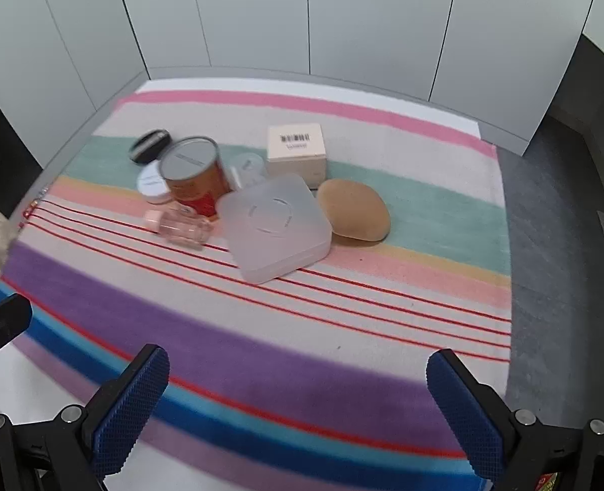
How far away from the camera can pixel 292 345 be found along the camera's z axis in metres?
0.222

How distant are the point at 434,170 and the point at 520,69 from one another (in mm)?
882

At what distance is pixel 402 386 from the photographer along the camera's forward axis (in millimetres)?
202

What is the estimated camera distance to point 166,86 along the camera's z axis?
428mm

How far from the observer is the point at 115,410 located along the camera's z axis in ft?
0.210

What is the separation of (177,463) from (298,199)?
0.234 meters

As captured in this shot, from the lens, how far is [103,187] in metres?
0.314

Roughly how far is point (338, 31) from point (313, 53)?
0.144 meters

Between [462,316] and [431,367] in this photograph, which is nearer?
[431,367]

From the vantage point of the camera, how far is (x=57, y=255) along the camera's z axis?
0.267 meters

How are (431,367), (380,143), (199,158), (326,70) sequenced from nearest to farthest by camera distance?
(431,367), (199,158), (380,143), (326,70)

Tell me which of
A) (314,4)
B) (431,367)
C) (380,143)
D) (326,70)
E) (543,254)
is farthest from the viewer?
(326,70)

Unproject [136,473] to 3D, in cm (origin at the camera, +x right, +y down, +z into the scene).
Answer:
(-12.9, 17.6, 16.6)

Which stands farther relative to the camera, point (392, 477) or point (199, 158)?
point (199, 158)

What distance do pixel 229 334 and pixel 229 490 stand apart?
123 millimetres

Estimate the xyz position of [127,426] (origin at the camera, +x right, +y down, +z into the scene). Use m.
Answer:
(-0.051, 0.052, 0.068)

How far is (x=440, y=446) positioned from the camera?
175 millimetres

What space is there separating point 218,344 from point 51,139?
4.353 ft

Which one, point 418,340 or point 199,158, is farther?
point 199,158

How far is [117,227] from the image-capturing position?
0.283m

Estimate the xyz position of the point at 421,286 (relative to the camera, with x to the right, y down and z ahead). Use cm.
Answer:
(10.0, 3.3, 24.3)

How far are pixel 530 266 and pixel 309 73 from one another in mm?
1050

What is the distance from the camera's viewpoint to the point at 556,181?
3.041 feet
